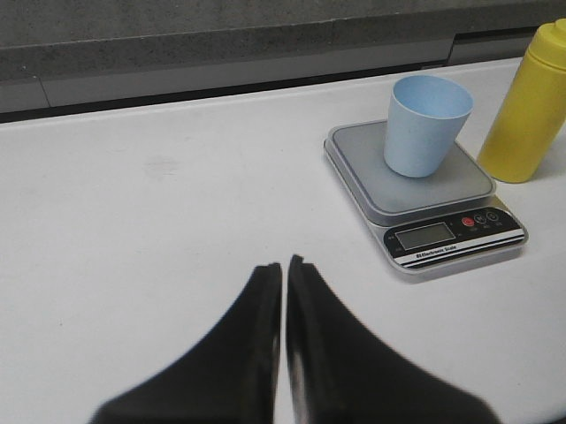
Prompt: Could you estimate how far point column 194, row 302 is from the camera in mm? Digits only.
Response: 376

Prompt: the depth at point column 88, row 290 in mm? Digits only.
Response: 380

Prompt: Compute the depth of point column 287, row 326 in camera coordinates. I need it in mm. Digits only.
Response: 118

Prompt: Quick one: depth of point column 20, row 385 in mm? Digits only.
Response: 320

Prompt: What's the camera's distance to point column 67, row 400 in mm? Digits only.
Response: 314

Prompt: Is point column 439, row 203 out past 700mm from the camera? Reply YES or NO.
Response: NO

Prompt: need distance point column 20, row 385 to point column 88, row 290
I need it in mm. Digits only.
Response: 86

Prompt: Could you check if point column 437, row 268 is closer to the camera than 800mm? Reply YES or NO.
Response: YES

